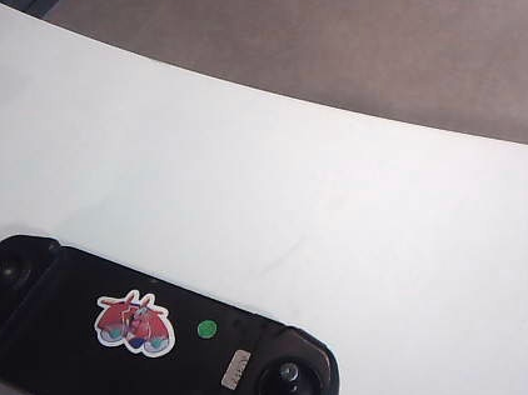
In a vertically flipped version of this photo, is the remote control on the right or left?
1) left
2) right
Answer: 1
To look directly at the remote control, should a person facing the camera head-on turn right or left?
1) right
2) left
Answer: 1
